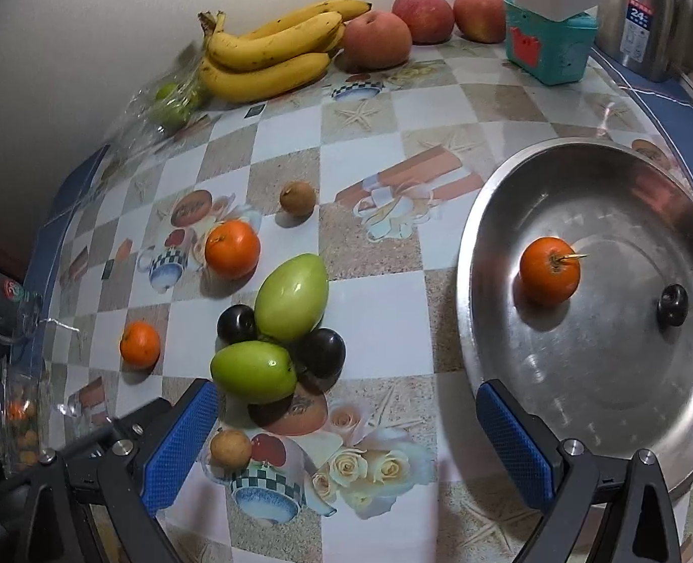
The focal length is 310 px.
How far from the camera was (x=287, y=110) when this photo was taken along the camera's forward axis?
0.901 ft

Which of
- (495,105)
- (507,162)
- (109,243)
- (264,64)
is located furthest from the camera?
(109,243)

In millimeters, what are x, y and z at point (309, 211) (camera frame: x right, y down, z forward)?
(-26, -49, 213)

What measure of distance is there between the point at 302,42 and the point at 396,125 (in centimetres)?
15.2

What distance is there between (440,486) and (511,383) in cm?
6.7

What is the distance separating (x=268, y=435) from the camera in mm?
168

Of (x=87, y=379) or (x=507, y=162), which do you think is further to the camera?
(x=87, y=379)

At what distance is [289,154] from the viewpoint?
9.77 inches

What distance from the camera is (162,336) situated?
0.22m

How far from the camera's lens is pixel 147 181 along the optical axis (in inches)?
12.12

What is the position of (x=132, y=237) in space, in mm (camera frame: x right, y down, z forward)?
(-235, -51, 279)

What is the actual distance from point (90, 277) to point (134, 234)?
94mm

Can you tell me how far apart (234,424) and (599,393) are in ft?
0.74

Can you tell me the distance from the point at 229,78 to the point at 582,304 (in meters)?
0.40

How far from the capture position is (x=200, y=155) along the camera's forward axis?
0.29 m

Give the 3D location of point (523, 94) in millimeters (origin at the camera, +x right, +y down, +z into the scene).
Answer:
(164, -177, 214)

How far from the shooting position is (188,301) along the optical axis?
0.22 metres

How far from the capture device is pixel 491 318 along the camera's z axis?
0.483ft

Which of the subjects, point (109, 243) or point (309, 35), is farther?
point (109, 243)

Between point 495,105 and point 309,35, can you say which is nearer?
point 495,105

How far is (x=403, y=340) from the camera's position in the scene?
0.556 feet

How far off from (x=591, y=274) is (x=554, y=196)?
0.06 meters

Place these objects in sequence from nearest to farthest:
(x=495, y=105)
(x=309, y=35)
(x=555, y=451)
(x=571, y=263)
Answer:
(x=555, y=451), (x=571, y=263), (x=495, y=105), (x=309, y=35)
